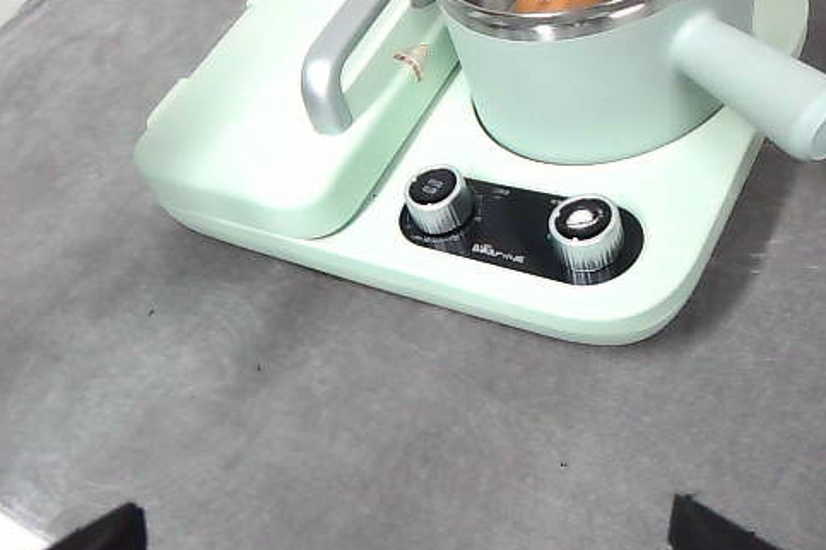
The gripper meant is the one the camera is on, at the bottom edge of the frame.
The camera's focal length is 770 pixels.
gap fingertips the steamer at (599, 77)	29.7 centimetres
